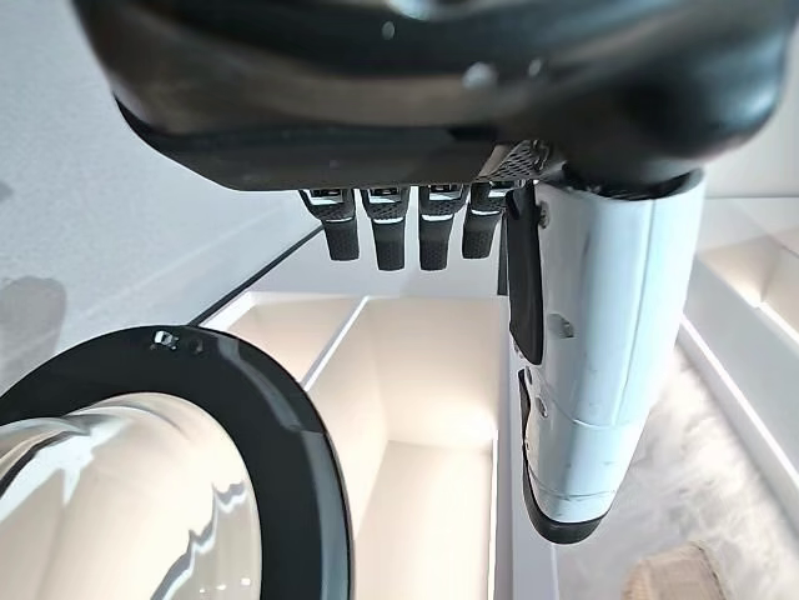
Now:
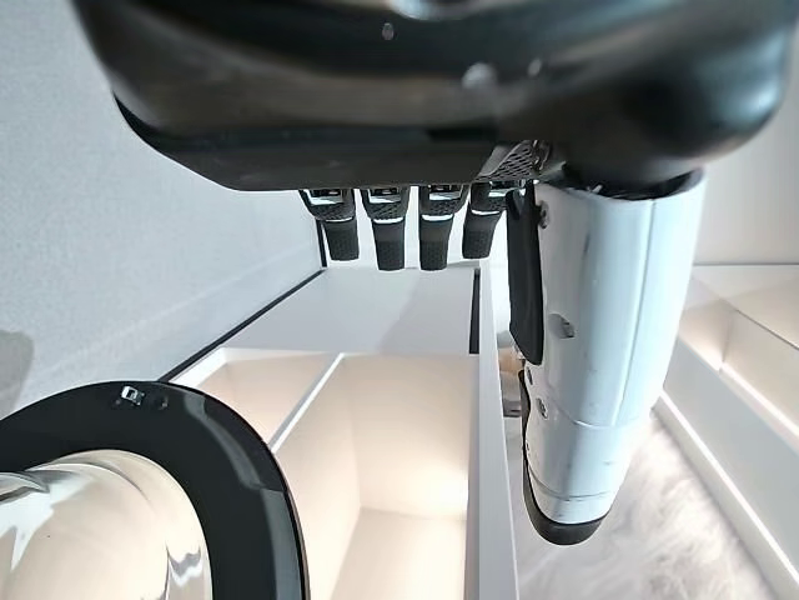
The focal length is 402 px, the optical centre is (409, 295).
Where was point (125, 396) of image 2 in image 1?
[160, 341]
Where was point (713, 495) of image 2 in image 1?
[739, 433]
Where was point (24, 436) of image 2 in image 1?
[66, 379]
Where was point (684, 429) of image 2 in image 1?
[714, 369]
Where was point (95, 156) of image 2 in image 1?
[103, 93]
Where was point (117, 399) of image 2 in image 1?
[152, 344]
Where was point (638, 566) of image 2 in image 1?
[658, 498]
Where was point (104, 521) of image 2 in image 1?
[149, 461]
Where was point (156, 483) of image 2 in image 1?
[196, 422]
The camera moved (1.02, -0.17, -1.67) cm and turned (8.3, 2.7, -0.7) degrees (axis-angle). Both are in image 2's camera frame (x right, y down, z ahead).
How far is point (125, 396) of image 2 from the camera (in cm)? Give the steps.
Same point in image 1: (160, 341)
Lens distortion: small
Without the rotation = (160, 341) rotated by (-8.3, -2.7, 0.7) degrees = (125, 401)
Shift in y = 401 - 396 = 5 px, too small to triangulate
Depth ≈ 29.2 cm
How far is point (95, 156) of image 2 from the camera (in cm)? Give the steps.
Same point in image 1: (103, 93)
Lens distortion: small
Without the rotation = (103, 93) rotated by (-8.3, -2.7, 0.7) degrees = (94, 152)
Shift in y = 152 - 156 = -4 px, too small to triangulate
Depth ≈ 57.9 cm
